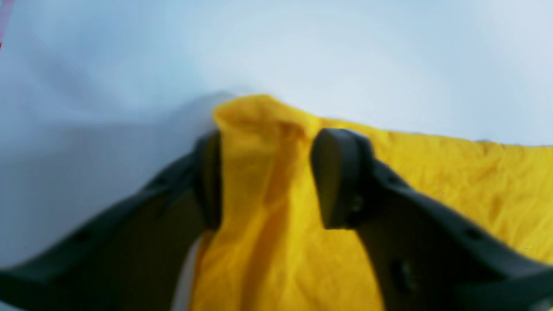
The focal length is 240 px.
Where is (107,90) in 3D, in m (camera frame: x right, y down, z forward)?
(-0.080, -0.031, 0.108)

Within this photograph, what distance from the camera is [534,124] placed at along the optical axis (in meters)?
0.187

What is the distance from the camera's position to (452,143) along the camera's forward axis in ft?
0.507

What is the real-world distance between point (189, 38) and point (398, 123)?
131mm

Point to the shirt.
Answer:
[259, 181]

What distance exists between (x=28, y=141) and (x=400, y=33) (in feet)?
0.703

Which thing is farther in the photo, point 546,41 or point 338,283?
point 546,41

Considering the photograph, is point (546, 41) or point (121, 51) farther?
point (546, 41)

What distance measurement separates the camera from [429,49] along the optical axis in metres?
0.166

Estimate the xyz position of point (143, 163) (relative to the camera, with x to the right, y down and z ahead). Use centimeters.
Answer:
(-6.4, 0.3, 10.9)

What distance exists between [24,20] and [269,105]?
115mm

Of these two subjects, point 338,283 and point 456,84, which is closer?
point 338,283

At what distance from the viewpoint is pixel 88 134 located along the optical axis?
0.341 feet

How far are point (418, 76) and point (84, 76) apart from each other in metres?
0.192

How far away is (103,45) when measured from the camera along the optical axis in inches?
4.30

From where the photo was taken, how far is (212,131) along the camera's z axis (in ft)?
0.375

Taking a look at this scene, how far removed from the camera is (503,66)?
0.187 meters

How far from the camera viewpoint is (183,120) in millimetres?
115
